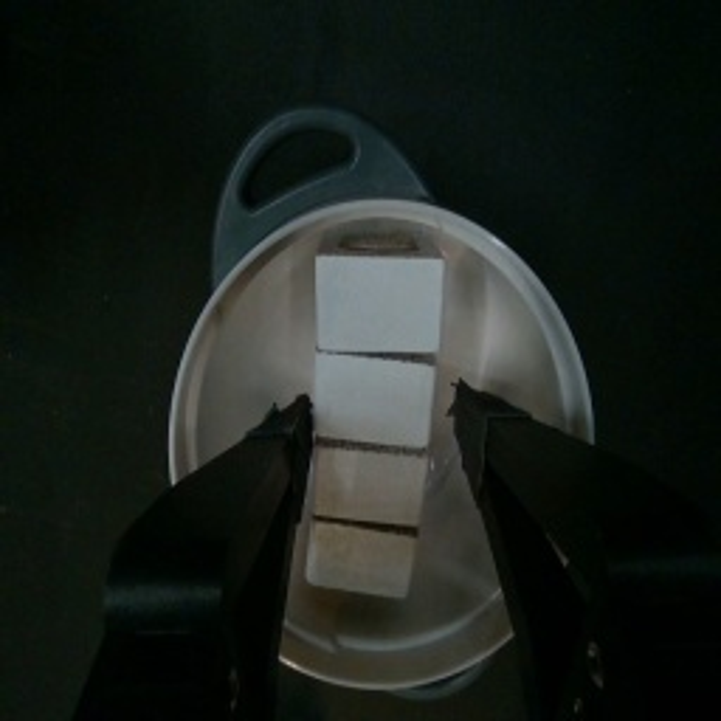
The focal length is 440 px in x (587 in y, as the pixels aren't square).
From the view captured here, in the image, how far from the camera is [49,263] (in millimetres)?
175

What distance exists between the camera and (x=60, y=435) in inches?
7.66

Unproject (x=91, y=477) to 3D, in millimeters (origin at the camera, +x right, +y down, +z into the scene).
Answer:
(-123, 41, 199)

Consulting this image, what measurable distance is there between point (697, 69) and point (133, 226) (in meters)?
0.207

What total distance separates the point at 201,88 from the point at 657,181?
167 millimetres

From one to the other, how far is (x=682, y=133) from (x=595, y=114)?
0.032 meters

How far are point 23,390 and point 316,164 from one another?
0.484ft

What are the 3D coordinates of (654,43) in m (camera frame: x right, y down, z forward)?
(0.099, -0.080, 0.149)

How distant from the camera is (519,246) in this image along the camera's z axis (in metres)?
0.168

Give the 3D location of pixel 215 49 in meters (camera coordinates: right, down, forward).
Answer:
(-0.052, -0.081, 0.153)

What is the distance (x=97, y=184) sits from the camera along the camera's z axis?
6.56 inches

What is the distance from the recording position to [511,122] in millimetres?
156

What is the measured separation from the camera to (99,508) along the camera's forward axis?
0.203m

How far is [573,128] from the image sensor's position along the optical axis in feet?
0.513

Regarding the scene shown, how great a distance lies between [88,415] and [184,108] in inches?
4.24

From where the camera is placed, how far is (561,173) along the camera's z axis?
16.0cm

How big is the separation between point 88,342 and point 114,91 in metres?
0.076

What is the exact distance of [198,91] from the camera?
15.7cm
